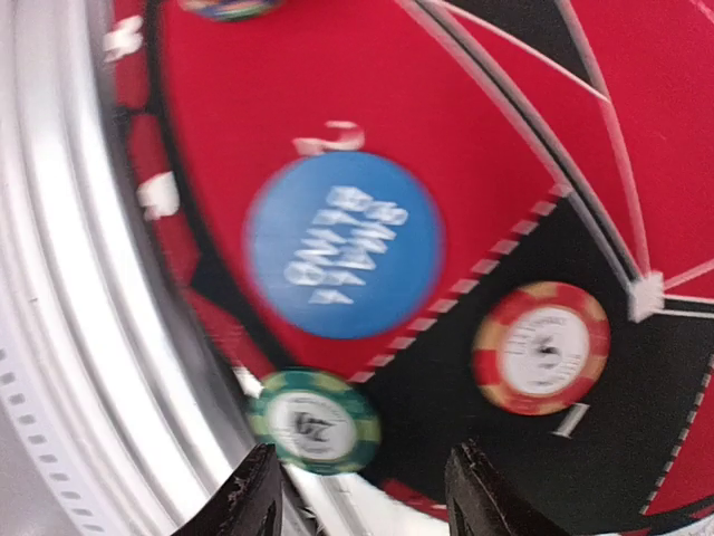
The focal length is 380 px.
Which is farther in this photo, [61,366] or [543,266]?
[61,366]

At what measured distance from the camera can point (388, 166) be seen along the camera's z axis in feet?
0.308

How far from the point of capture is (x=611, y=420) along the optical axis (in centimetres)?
10.0

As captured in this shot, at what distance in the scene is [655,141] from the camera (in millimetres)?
87

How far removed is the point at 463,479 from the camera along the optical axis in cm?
8.1

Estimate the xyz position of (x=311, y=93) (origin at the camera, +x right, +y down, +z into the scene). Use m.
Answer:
(-0.013, -0.046, 0.094)

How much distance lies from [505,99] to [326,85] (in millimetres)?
48

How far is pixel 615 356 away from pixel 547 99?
79 millimetres

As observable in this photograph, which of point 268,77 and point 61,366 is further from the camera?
point 61,366

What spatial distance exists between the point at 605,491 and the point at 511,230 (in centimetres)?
10.8

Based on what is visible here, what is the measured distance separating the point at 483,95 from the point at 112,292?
0.129 m

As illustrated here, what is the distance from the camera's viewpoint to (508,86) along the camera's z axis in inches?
3.52

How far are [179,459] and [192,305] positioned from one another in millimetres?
62

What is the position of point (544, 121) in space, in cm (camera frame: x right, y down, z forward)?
(5.0, -3.9, 9.0)

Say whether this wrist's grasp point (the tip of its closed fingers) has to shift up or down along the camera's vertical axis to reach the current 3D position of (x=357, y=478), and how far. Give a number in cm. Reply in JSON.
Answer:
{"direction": "down", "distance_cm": 1.8}

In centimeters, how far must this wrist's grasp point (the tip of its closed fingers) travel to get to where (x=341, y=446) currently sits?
1.4

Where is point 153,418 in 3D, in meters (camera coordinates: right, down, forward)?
(-0.073, 0.054, 0.115)

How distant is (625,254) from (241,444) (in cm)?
13.5

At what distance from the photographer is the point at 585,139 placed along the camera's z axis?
0.090 m

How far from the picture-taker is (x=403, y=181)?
9.4 cm

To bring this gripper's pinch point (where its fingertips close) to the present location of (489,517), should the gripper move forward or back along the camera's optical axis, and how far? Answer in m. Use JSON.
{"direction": "back", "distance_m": 0.031}

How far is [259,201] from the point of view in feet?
0.325

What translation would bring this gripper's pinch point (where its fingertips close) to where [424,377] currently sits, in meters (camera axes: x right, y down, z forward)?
(0.017, -0.021, 0.009)

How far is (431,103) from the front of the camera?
0.302 ft
